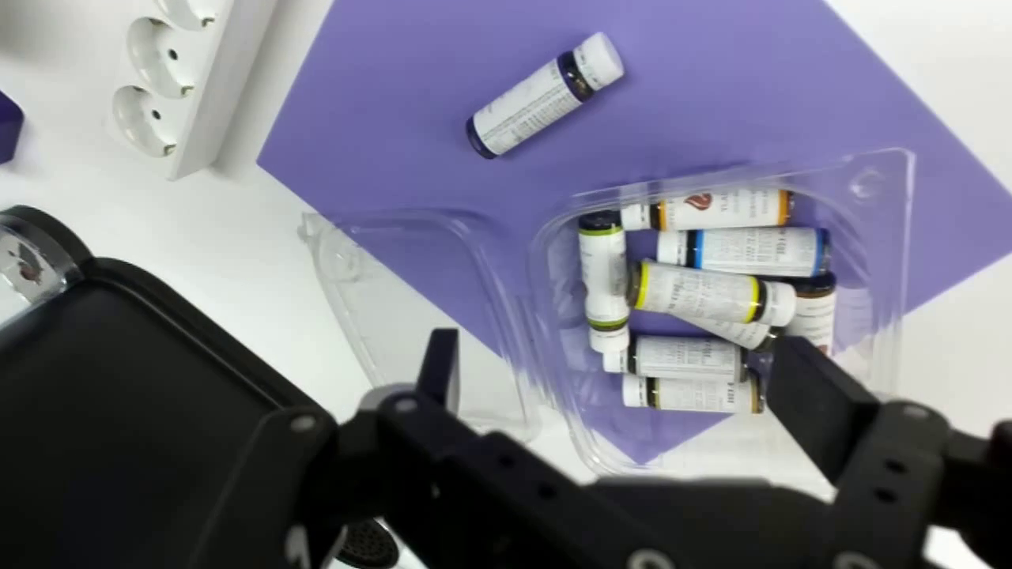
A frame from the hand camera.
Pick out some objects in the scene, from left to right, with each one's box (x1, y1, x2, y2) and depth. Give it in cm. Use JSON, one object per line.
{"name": "white power strip", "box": [106, 0, 277, 180], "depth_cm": 30.8}
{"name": "purple paper sheet", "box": [259, 0, 1012, 339], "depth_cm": 32.3}
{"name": "clear plastic lid", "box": [301, 211, 538, 441], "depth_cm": 40.7}
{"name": "clear plastic container", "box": [304, 149, 914, 483], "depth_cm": 38.3}
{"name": "small bottle", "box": [466, 32, 624, 159], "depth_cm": 26.2}
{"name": "small bottle", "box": [578, 210, 630, 352], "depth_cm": 30.0}
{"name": "small bottle", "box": [602, 336, 748, 383], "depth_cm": 32.2}
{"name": "small bottle", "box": [621, 187, 794, 232], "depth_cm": 27.0}
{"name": "small bottle", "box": [622, 372, 765, 414], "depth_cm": 33.2}
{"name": "small bottle", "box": [628, 260, 796, 327], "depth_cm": 28.2}
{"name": "small bottle", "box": [656, 227, 831, 277], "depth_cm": 27.5}
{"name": "small bottle", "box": [679, 315, 784, 352], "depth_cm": 30.2}
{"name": "small bottle", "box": [785, 273, 836, 355], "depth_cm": 28.9}

